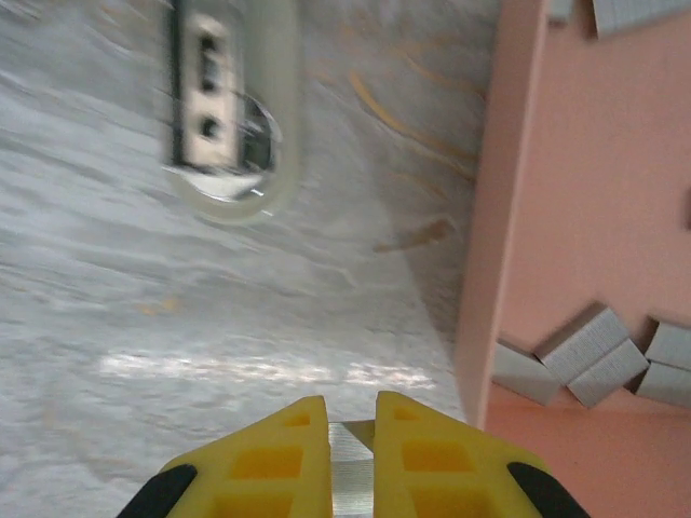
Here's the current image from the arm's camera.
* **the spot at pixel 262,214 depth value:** 0.124 m
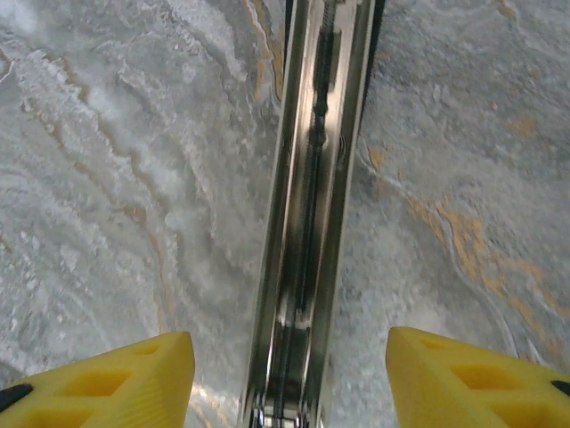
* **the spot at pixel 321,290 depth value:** 0.099 m
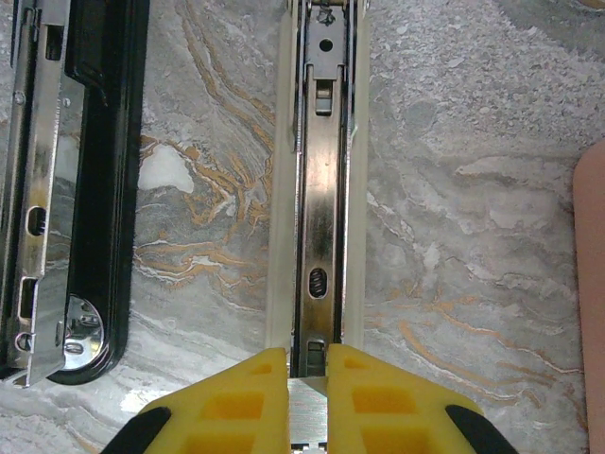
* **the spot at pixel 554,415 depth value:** 0.137 m
